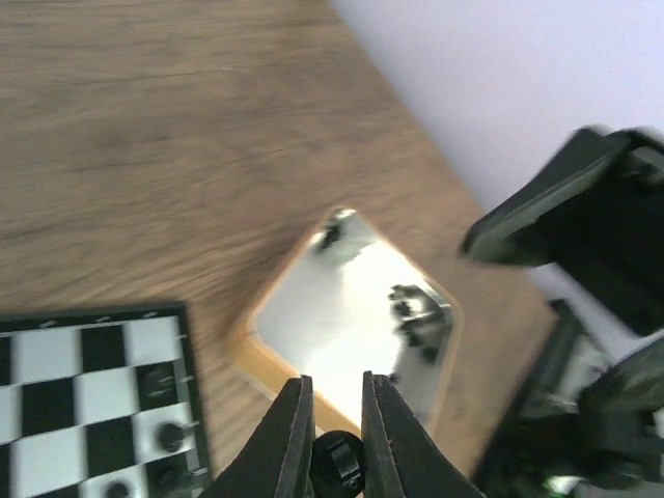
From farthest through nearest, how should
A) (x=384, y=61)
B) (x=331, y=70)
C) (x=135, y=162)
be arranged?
(x=384, y=61), (x=331, y=70), (x=135, y=162)

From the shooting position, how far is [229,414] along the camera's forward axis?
0.32 m

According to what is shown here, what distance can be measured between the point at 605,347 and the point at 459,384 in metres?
0.38

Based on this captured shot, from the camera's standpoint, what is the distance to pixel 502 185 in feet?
2.27

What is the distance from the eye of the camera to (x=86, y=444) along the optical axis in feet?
0.81

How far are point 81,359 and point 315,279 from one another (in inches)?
8.56

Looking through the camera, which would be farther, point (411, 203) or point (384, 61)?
point (384, 61)

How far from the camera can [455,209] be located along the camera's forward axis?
2.086 ft

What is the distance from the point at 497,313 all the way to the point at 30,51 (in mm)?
610

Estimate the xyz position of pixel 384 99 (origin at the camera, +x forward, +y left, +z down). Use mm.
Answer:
(665, -79, -252)

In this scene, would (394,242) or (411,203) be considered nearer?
(394,242)

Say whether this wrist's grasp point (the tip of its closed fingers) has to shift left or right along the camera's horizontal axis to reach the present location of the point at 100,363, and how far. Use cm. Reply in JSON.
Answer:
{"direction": "left", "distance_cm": 16.0}

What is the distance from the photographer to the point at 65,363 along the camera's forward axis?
10.28 inches

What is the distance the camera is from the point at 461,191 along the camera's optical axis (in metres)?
0.67

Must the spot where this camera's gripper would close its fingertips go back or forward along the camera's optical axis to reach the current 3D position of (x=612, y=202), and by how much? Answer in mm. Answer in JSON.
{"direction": "forward", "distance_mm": 82}

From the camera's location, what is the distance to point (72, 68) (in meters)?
0.38

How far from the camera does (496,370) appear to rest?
520 mm

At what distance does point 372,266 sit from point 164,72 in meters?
0.31

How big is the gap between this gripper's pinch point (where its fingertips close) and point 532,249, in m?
0.13

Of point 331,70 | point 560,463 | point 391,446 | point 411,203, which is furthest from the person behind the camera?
point 331,70

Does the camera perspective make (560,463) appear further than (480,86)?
No

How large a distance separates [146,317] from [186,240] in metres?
0.09

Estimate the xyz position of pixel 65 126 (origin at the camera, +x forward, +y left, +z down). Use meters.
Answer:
(0.349, 0.235, -0.110)

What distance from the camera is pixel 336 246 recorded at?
1.498ft

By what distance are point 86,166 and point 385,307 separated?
32.1 cm

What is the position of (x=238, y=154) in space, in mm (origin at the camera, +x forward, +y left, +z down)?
(443, 107, -107)

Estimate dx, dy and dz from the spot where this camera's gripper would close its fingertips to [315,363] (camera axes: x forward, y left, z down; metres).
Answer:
(0.283, 0.019, 0.068)
